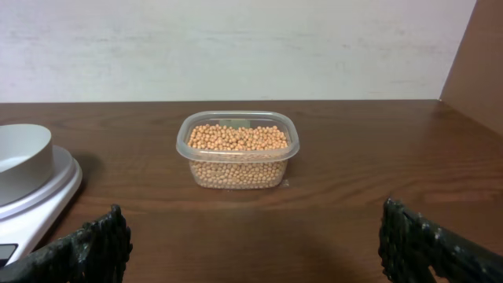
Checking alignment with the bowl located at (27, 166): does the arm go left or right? left
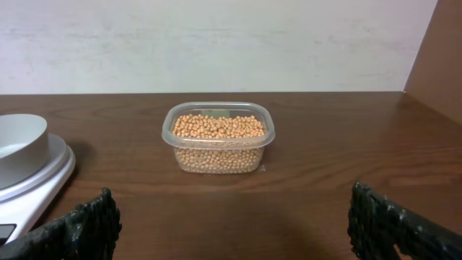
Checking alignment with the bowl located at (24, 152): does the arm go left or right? left
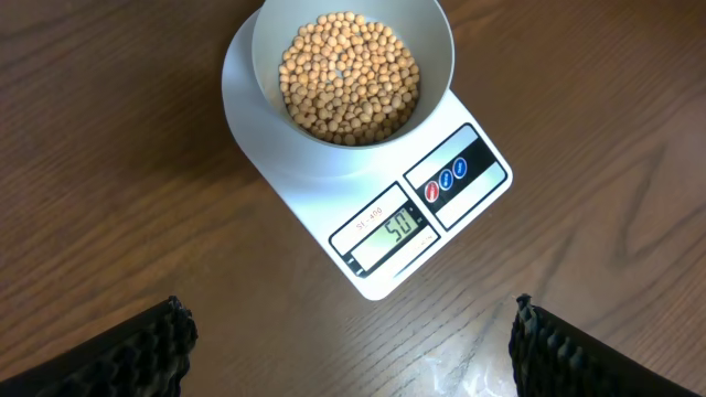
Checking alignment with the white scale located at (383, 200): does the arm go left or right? right
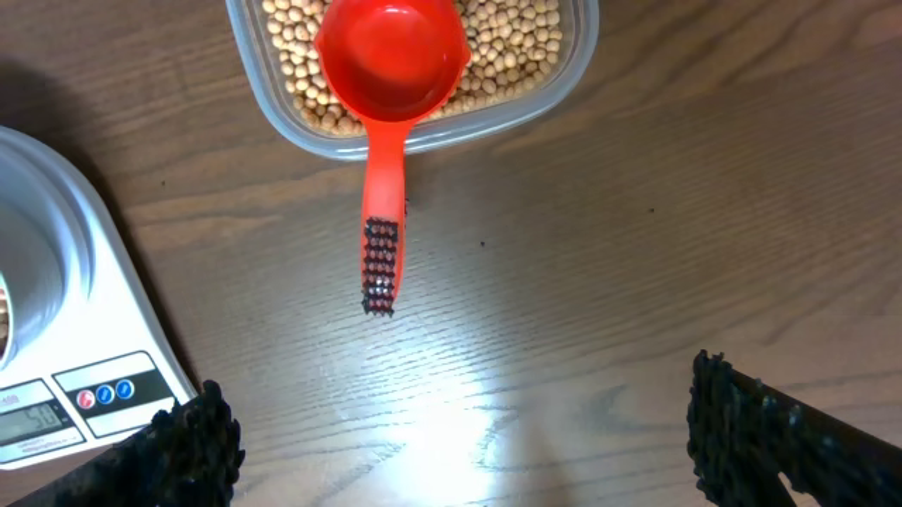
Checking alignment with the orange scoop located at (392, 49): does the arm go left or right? left
